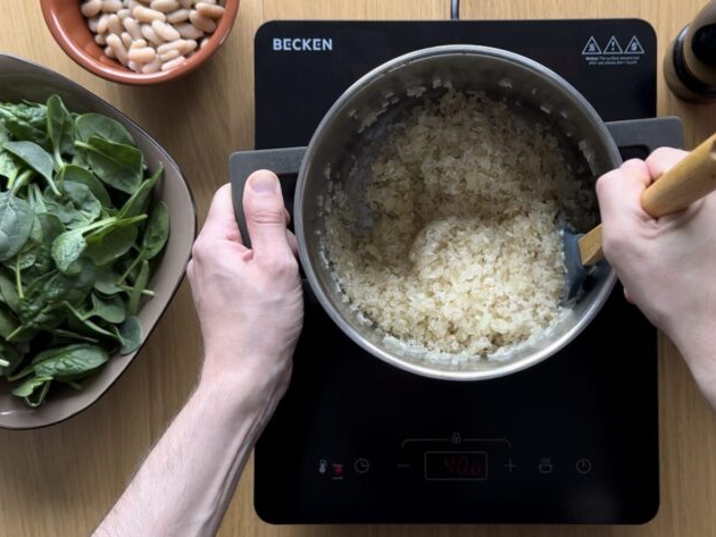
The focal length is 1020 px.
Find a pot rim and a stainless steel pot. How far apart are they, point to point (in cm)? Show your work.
Pot rim: at (319, 284), depth ≈ 62.7 cm
Stainless steel pot: at (372, 126), depth ≈ 68.7 cm
Offset in the image plane ≈ 10.9 cm
Depth offset = 68.7 - 62.7 = 6.0 cm
Distance = sqrt(offset in the image plane^2 + depth offset^2) = sqrt(10.9^2 + 6.0^2) = 12.4 cm
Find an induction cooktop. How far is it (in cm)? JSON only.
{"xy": [460, 425], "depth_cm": 71.5}
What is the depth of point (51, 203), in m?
0.681
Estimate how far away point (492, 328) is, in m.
0.654
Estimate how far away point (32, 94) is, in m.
0.708
